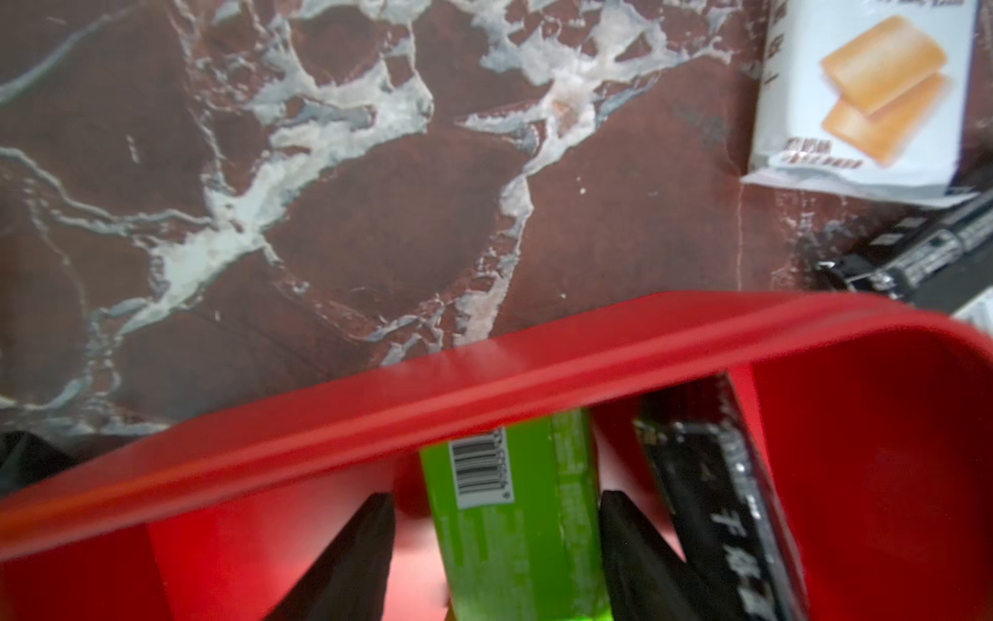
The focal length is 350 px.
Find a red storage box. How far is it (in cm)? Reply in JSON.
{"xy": [881, 371], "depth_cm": 6.2}
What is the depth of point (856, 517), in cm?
7.7
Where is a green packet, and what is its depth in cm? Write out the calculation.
Position in the image: (512, 479)
Edge pixels: (440, 544), (597, 514)
Apparent size = √((597 − 440)² + (544 − 514)²) = 160 px
Actual size ≈ 3.9 cm
Distance = focal length × actual size / apparent size = 350 × 3.9 / 160 = 8.5 cm
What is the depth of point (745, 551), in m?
0.064
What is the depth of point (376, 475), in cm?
10.4
